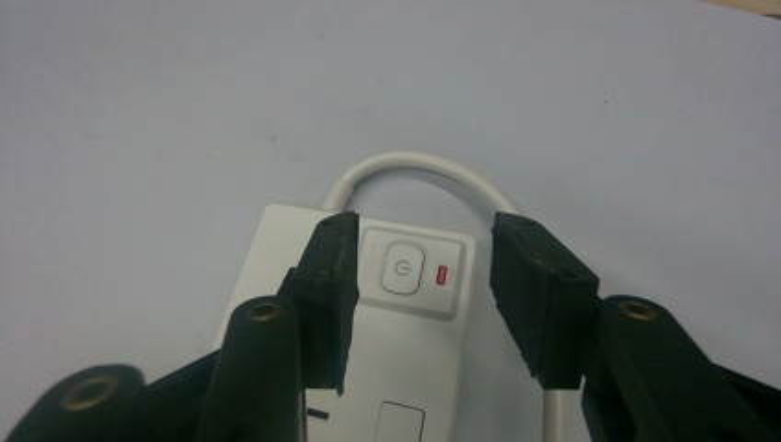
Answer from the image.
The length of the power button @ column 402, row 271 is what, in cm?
1.8 centimeters
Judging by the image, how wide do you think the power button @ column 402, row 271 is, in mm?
12 millimeters
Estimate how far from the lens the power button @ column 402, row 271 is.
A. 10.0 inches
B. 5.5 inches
B. 5.5 inches
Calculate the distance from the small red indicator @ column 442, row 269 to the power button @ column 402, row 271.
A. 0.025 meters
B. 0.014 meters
B. 0.014 meters
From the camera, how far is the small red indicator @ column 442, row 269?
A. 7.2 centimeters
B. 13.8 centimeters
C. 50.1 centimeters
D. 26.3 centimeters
B. 13.8 centimeters
